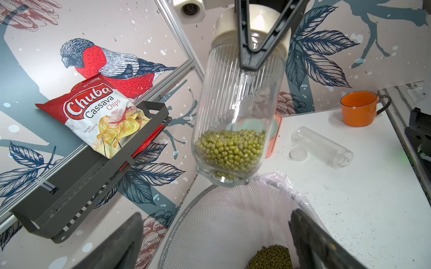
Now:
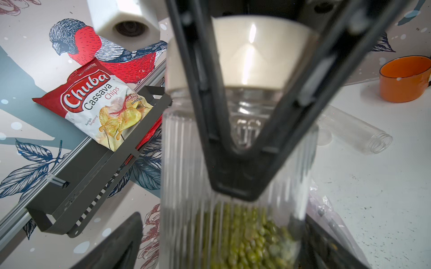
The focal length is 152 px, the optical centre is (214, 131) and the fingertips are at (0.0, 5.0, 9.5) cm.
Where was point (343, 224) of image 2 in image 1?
[308, 203]
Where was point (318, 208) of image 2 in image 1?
[291, 193]
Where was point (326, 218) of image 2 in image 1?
[297, 200]
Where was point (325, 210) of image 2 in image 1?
[296, 194]
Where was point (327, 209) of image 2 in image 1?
[297, 194]
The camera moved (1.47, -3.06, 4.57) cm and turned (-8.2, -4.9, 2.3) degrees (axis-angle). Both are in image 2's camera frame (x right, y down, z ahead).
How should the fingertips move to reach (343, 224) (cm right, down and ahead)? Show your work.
In image 1: (308, 203)
Lens distortion: small
Corrected for the turn = (308, 203) rotated by (8.2, 4.9, -2.3) degrees = (324, 177)
Disparity in y = 177 - 224 = -47 px
Pixels from centre = 177 - 131 = 46 px
Depth = (focal length * move down - pixels from centre * move ahead) / disparity = (152 * (-3.06) - 46 * 4.57) / (-47) = (-465.12 - 210.22) / (-47) = -675.34 / (-47) = 14.4 cm
Right of the camera: about 12.3 cm
Down from the camera: about 8.4 cm
From the fingertips = (right, down, depth) - fingertips = (12.3, 8.4, 14.4) - (0.0, 5.0, 9.5) = (12.3, 3.4, 4.9) cm
Between the fingers? no
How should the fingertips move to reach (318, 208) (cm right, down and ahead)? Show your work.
In image 1: (291, 193)
Lens distortion: small
Corrected for the turn = (291, 193) rotated by (8.2, 4.9, -2.3) degrees = (306, 168)
Disparity in y = 168 - 208 = -40 px
Pixels from centre = 168 - 131 = 37 px
Depth = (focal length * move down - pixels from centre * move ahead) / disparity = (152 * (-3.06) - 37 * 4.57) / (-40) = (-465.12 - 169.09) / (-40) = -634.21 / (-40) = 15.9 cm
Right of the camera: about 10.9 cm
Down from the camera: about 7.5 cm
From the fingertips = (right, down, depth) - fingertips = (10.9, 7.5, 15.9) - (0.0, 5.0, 9.5) = (10.9, 2.5, 6.4) cm
Between the fingers? no
